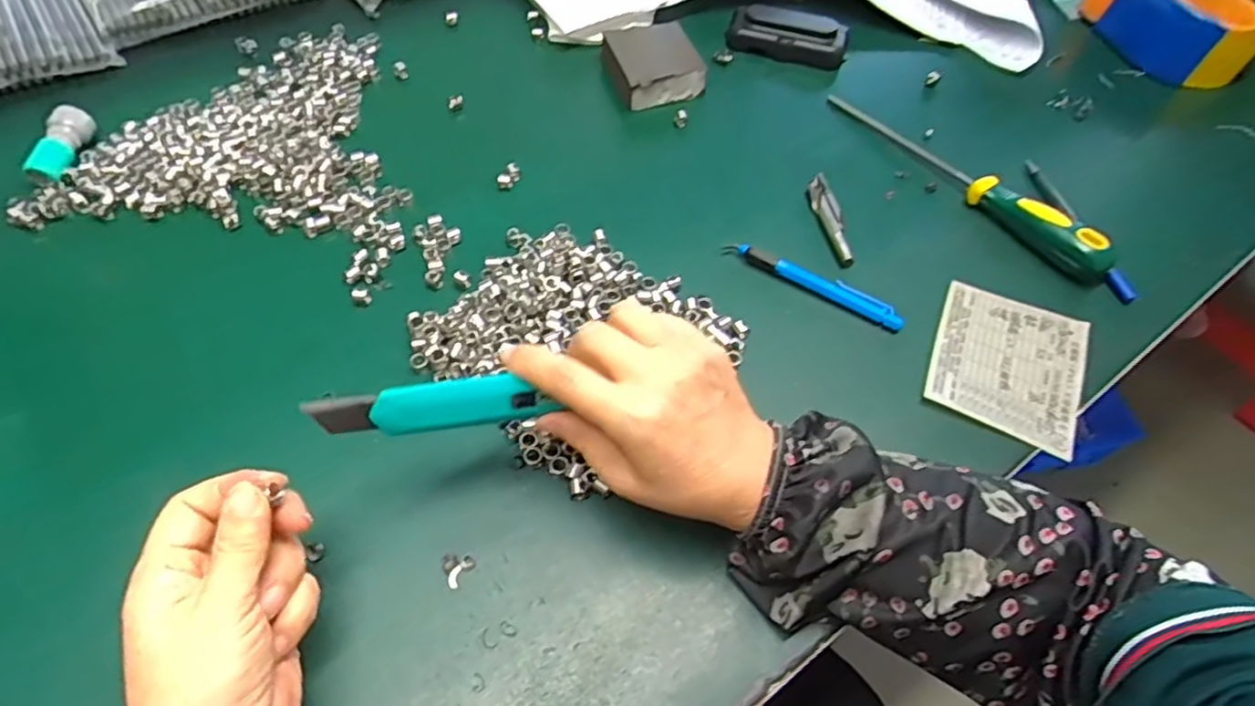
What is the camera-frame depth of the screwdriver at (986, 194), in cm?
50.4
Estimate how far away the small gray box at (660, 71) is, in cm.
56.3
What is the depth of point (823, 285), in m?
0.44
